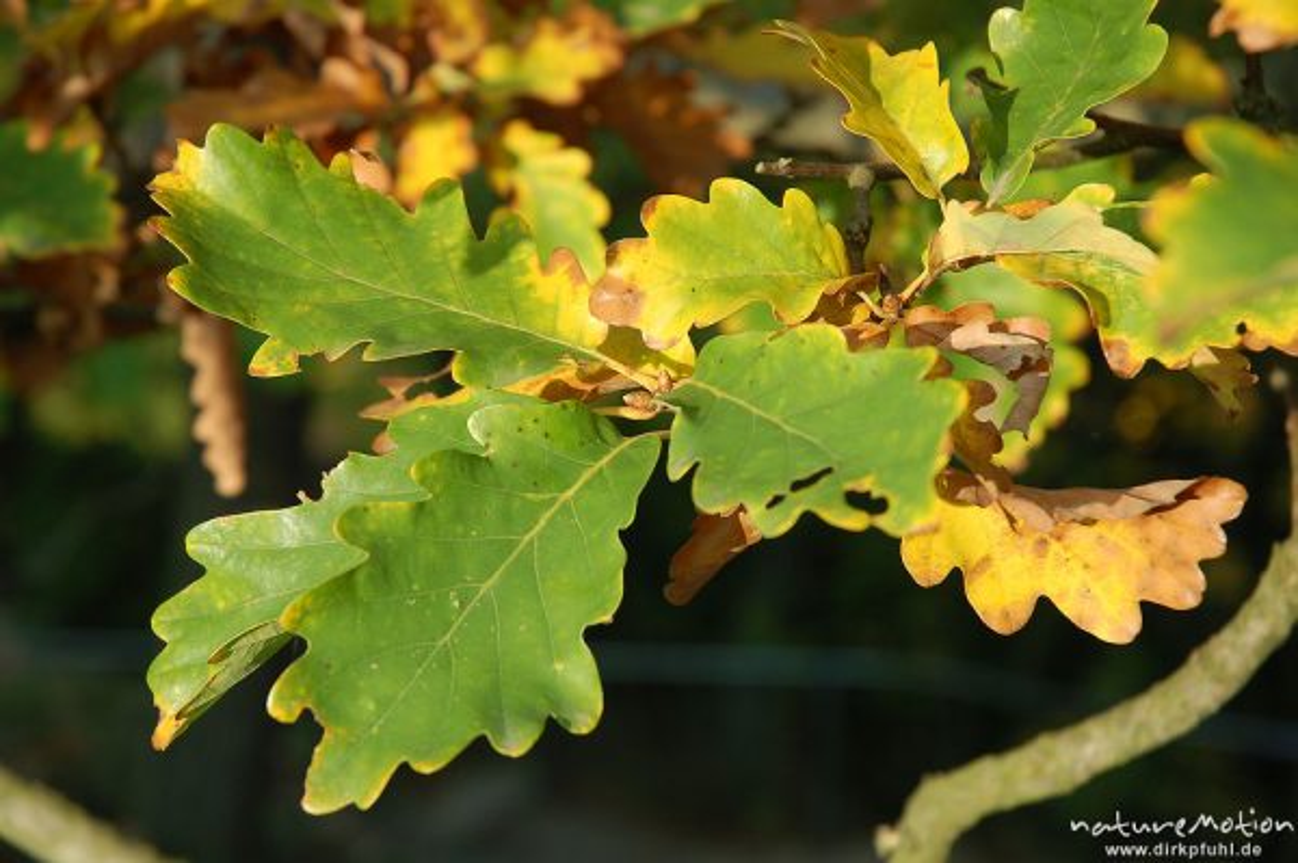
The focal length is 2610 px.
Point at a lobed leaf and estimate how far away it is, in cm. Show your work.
Pixel: (362, 264)
Edges: (154, 195), (600, 338)
Span in pixels = sqrt((600 - 154)**2 + (338 - 195)**2) = 468 px
Actual span ~ 9.7 cm
Distance = focal length * actual span / span in pixels = 2610 * 9.7 / 468 = 54.1 cm
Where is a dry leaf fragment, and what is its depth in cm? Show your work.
Pixel: (1076, 550)
Edges: (903, 554), (1223, 541)
Span in pixels = sqrt((1223 - 903)**2 + (554 - 541)**2) = 320 px
Actual span ~ 6.6 cm
Distance = focal length * actual span / span in pixels = 2610 * 6.6 / 320 = 53.8 cm
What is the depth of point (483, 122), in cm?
79.1
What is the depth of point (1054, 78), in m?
0.526
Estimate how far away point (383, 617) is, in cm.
50.3
